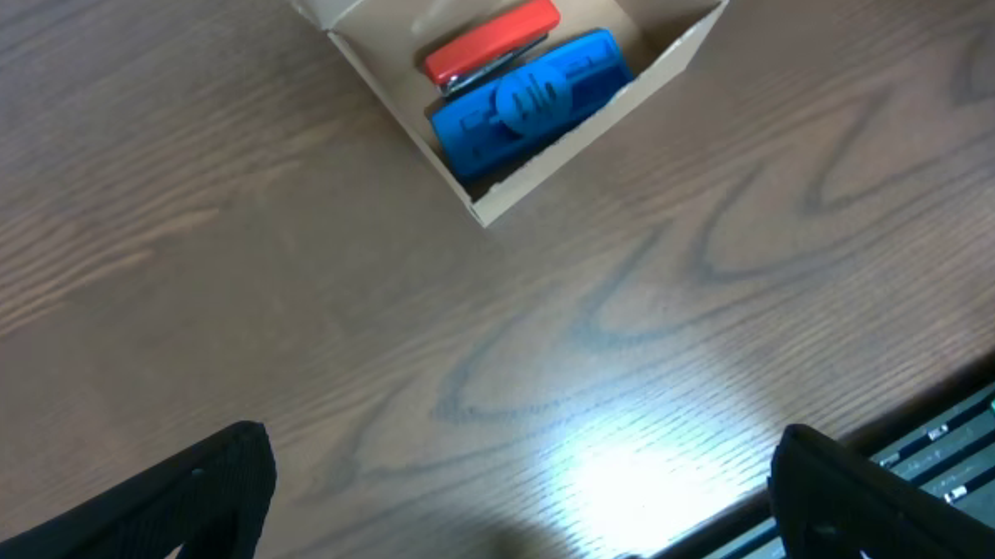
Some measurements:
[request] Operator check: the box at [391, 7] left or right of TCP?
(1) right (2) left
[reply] 2
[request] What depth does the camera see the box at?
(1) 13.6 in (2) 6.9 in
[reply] 1
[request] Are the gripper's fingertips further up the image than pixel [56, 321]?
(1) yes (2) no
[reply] 2
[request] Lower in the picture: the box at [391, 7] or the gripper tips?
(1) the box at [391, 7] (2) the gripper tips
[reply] 2
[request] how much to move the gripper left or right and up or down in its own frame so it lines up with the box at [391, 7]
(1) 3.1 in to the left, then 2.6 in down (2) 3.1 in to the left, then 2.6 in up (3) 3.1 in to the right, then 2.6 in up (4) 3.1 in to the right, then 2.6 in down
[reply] 2
